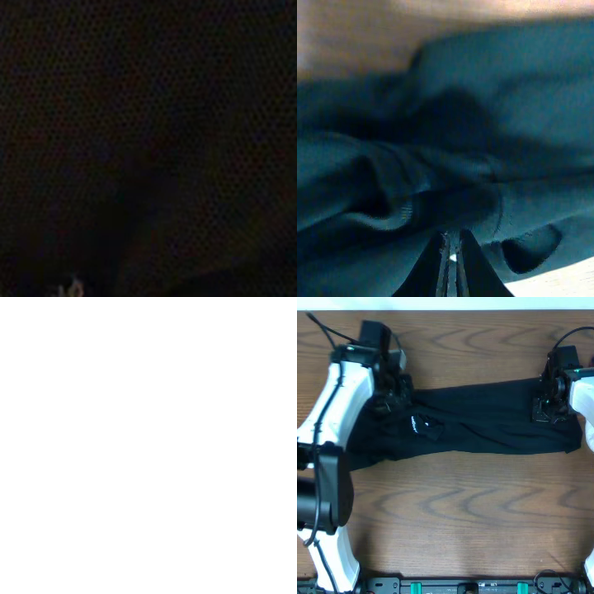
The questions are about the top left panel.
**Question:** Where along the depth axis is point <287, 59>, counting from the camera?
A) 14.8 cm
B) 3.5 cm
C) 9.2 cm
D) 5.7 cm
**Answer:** C

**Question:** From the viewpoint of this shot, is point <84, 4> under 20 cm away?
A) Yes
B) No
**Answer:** A

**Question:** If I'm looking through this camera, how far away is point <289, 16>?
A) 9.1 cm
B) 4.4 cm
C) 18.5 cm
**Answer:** A

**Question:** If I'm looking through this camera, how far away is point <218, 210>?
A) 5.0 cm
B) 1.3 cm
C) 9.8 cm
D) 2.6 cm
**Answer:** C

